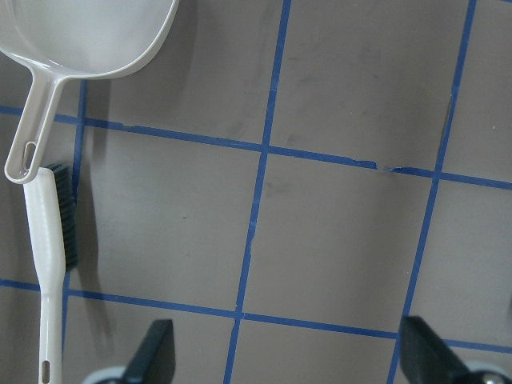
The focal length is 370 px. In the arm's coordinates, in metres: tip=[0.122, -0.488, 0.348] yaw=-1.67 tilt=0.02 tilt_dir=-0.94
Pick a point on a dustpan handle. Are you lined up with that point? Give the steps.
Dustpan handle: pixel (27, 148)
Spot straight below the gripper: (264, 214)
Gap right in the image ≈ -0.260 m
Gap up in the image ≈ 0.090 m
Image right, in the arm's axes = (cos(yaw), sin(yaw)) = (cos(-1.67), sin(-1.67)) = (-0.099, -0.995)
Image up, in the arm's axes = (-sin(yaw), cos(yaw)) = (0.995, -0.099)
Move = gap right × image right + gap up × image up = -0.260 × (-0.099, -0.995) + 0.090 × (0.995, -0.099) = (0.115, 0.250) m
New position = tip + move = (0.122, -0.488) + (0.115, 0.250) = (0.237, -0.238) m
Distance to move = √(0.115² + 0.250²) = 0.275 m
Lined up (within 0.02 m)? 0.275 ≥ 0.02, so no
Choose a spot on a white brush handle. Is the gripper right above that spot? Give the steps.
White brush handle: pixel (42, 199)
Spot straight below the gripper: (264, 214)
Gap right in the image ≈ -0.266 m
Gap up in the image ≈ 0.031 m
Image right, in the arm's axes = (cos(yaw), sin(yaw)) = (cos(-1.67), sin(-1.67)) = (-0.099, -0.995)
Image up, in the arm's axes = (-sin(yaw), cos(yaw)) = (0.995, -0.099)
Move = gap right × image right + gap up × image up = -0.266 × (-0.099, -0.995) + 0.031 × (0.995, -0.099) = (0.057, 0.262) m
New position = tip + move = (0.122, -0.488) + (0.057, 0.262) = (0.179, -0.226) m
Distance to move = √(0.057² + 0.262²) = 0.268 m
Lined up (within 0.02 m)? 0.268 ≥ 0.02, so no
